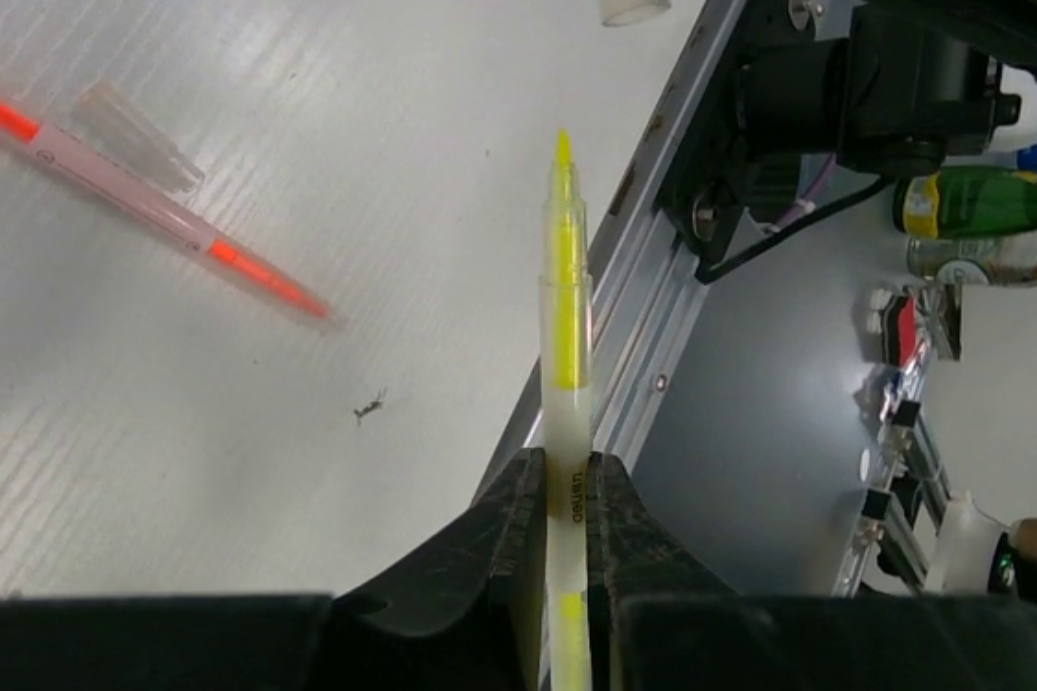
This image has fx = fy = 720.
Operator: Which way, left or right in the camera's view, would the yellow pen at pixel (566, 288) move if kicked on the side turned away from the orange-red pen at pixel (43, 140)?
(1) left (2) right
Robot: (1)
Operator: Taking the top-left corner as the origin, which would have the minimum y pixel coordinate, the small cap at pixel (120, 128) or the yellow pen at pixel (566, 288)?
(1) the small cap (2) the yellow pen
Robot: (1)
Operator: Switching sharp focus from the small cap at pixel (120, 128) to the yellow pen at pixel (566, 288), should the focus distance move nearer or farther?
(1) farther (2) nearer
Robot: (2)
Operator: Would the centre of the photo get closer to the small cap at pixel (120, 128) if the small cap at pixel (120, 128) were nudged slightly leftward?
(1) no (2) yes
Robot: (1)
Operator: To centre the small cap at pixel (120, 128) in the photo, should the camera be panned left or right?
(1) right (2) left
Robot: (2)
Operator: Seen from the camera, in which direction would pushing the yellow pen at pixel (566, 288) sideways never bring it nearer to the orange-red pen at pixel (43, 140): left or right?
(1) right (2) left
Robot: (1)
